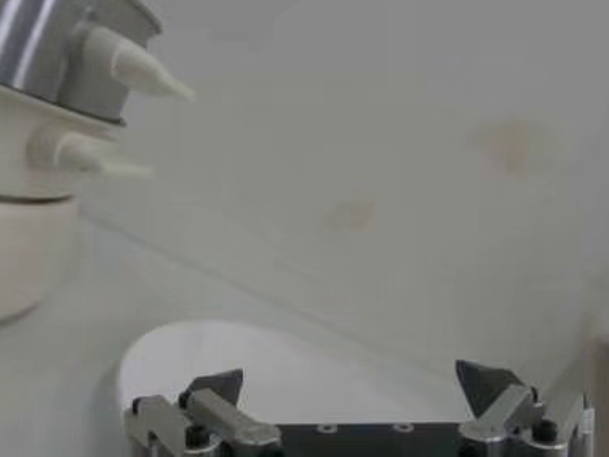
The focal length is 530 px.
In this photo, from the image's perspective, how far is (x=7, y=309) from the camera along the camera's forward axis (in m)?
0.342

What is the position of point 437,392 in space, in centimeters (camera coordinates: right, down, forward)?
(16.3, 20.1, 63.0)

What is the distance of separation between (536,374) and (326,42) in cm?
53.3

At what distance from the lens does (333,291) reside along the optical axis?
0.697 meters

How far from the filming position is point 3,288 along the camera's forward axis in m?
0.329

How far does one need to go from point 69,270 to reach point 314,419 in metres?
0.263

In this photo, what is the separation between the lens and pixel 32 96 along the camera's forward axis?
0.277 m

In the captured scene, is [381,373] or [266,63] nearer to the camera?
[381,373]

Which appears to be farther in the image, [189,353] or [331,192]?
[331,192]

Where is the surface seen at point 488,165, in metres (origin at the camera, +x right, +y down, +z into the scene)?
(0.241, -0.082, 0.682)

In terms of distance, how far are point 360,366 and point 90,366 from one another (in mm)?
333

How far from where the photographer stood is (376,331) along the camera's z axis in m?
0.705

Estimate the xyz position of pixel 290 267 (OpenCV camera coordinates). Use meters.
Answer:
(-0.018, 0.052, 0.690)

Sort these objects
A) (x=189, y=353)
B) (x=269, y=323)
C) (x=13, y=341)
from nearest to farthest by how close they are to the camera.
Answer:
(x=13, y=341) → (x=189, y=353) → (x=269, y=323)

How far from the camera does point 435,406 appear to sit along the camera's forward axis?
573mm

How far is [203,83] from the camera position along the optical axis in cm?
67.0

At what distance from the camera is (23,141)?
0.287 metres

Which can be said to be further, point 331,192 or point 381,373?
point 331,192

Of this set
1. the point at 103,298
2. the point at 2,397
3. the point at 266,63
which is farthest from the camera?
the point at 266,63

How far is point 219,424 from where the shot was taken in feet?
0.519

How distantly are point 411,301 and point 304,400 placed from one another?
0.313 m

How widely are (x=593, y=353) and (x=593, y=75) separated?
380 mm

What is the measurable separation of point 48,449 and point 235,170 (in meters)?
0.452
